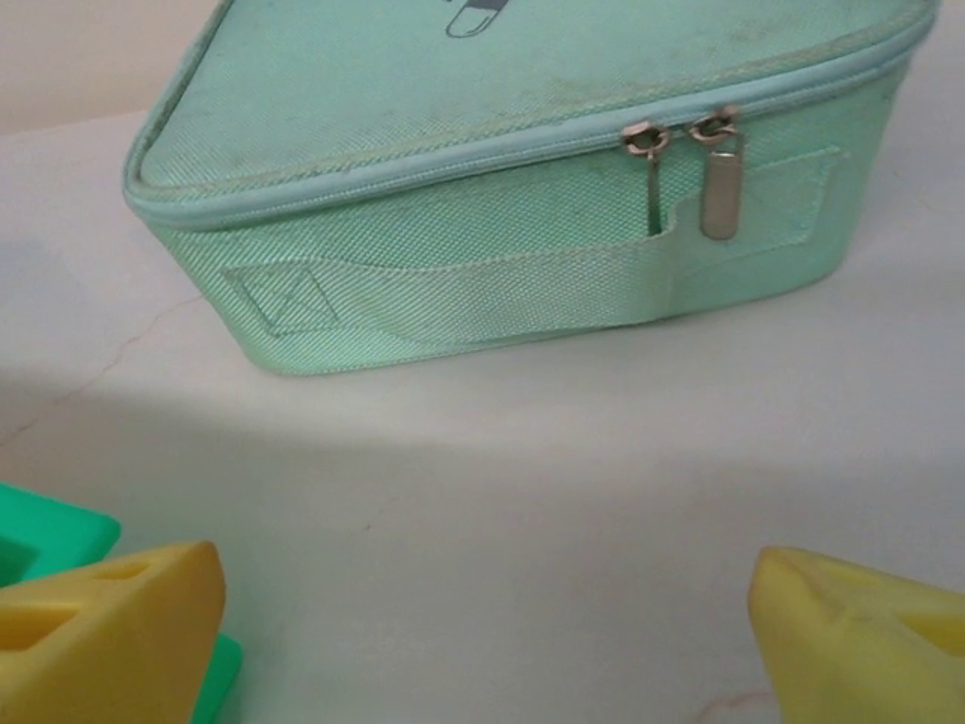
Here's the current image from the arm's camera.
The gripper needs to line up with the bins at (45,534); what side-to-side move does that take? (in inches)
Left by 3.5 in
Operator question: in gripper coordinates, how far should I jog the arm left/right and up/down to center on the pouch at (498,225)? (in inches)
Right by 0.1 in; up by 1.1 in
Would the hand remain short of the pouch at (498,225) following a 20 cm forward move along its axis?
No
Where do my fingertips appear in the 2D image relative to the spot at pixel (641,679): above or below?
Above
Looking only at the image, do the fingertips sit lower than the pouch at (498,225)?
Yes
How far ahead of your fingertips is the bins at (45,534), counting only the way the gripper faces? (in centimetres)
2.1 cm
